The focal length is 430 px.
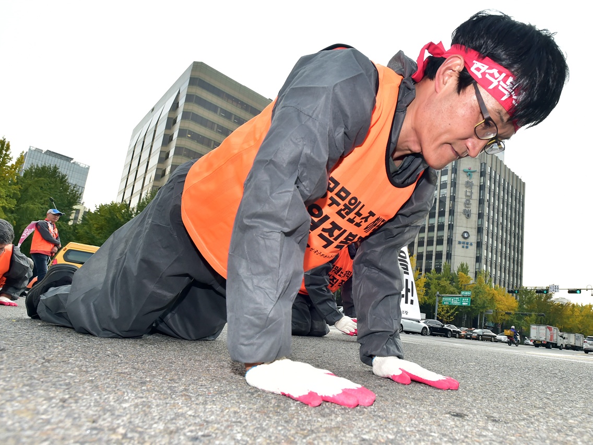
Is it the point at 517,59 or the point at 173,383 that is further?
the point at 517,59

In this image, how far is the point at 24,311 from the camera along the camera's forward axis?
13.8ft

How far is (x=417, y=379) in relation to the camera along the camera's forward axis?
173 centimetres

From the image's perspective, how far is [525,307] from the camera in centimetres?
5024

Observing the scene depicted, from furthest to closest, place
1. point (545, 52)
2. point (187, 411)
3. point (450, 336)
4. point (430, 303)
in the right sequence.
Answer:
point (430, 303)
point (450, 336)
point (545, 52)
point (187, 411)

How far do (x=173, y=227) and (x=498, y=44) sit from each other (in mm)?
1566

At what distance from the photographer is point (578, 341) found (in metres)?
39.3

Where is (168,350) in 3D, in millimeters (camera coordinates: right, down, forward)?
(-591, 591, 1981)

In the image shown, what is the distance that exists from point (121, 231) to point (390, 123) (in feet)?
5.26

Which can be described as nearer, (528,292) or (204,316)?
(204,316)

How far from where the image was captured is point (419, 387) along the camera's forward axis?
1641mm

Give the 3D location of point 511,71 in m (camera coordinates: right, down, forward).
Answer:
(0.77, -0.54, 1.54)

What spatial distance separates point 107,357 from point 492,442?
1227 mm

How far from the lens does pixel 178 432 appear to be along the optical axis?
0.81 m

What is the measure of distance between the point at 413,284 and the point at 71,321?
9.14 meters

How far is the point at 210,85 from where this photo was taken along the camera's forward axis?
57.9 m

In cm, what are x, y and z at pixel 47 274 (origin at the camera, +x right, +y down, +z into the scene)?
(-167, 35, 286)

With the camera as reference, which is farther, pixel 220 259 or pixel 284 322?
pixel 220 259

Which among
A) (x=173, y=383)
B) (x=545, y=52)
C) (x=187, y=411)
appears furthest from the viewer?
(x=545, y=52)

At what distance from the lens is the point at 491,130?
1.63 meters

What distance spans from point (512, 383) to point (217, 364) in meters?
1.44

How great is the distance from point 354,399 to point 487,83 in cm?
117

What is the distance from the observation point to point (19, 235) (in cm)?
2223
